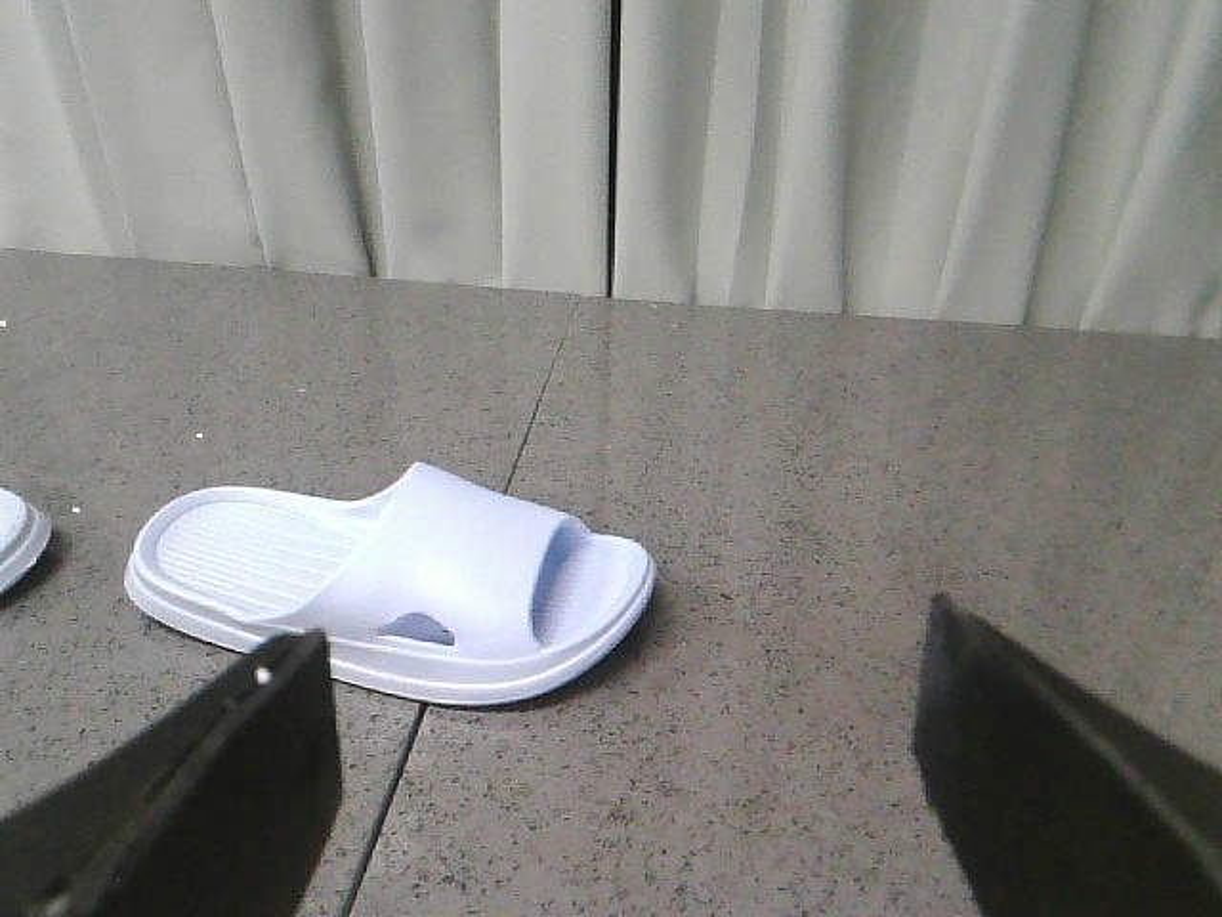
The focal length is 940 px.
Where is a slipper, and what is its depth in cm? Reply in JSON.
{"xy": [451, 591], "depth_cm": 39.6}
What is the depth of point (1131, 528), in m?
0.519
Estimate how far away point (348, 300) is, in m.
0.764
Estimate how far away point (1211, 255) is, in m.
0.714
